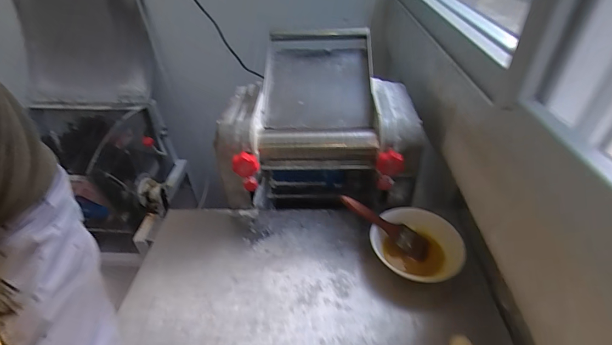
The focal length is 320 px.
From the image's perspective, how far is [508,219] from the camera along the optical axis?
1.277 feet

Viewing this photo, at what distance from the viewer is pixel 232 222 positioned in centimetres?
64.9

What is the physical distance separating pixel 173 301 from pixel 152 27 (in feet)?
2.612

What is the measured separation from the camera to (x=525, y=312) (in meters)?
0.353

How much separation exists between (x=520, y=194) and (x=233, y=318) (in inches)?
17.06

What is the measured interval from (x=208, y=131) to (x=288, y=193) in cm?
57.1

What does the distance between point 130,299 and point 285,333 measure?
0.261 m

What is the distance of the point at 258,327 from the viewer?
48.9 centimetres

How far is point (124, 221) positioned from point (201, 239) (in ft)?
1.428

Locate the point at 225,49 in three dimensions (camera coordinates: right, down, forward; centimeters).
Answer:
(-21.5, -32.8, 86.2)

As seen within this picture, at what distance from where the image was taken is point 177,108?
1172 mm

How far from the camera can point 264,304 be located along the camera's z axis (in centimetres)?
52.0

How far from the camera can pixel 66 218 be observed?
347 millimetres

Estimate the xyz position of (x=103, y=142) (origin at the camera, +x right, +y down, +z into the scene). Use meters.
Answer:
(-0.567, -0.085, 0.909)

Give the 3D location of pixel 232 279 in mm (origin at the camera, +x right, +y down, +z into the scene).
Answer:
(-126, 185, 558)

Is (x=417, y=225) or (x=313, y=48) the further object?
(x=313, y=48)

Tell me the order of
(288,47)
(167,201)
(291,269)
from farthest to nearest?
(167,201) → (288,47) → (291,269)

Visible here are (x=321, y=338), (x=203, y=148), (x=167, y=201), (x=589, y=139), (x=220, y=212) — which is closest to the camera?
(x=589, y=139)

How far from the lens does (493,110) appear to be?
0.408m

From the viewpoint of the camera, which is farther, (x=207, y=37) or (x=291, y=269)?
(x=207, y=37)

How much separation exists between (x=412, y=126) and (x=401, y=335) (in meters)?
0.333

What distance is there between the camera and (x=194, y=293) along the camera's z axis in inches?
21.40

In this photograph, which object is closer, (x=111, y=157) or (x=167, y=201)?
(x=111, y=157)
